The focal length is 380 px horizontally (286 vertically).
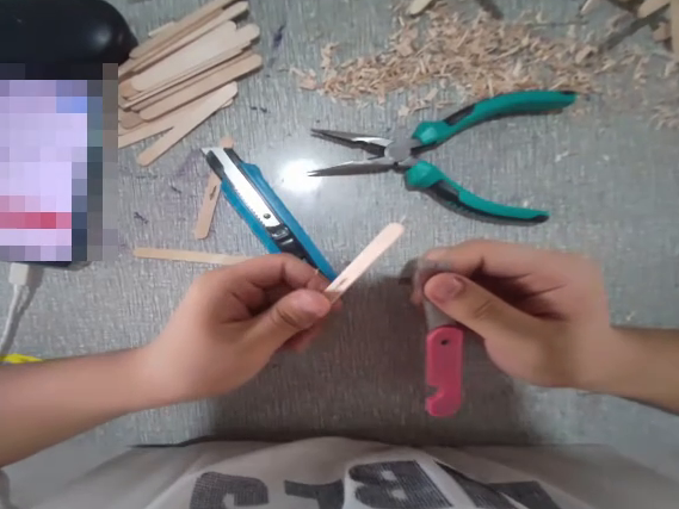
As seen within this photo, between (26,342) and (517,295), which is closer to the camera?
(517,295)

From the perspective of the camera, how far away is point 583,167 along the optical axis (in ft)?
0.912

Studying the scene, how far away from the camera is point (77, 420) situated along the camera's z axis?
7.32 inches

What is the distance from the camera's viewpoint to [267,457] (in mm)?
217

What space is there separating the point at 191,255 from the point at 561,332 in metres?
0.216

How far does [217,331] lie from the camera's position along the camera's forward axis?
18.3 cm

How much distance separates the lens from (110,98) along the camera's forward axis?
0.259 metres

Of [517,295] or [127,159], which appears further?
[127,159]

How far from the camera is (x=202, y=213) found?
0.833 ft

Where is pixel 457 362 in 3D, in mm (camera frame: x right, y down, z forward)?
(64, 81, 227)

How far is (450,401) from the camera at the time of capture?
0.241 metres

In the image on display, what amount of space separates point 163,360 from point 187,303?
0.140 feet

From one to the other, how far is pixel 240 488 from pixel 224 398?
86 mm

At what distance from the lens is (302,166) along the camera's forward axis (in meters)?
0.259

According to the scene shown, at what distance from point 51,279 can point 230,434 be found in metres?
0.203

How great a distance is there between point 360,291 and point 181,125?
18.9 centimetres

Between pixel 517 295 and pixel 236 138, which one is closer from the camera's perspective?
pixel 517 295

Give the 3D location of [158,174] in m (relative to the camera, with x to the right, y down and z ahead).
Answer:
(-0.124, -0.073, 0.249)

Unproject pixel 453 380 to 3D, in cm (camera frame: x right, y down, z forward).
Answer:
(6.5, 9.8, 23.4)

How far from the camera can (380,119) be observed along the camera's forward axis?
0.262m

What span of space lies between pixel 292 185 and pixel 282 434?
238 mm
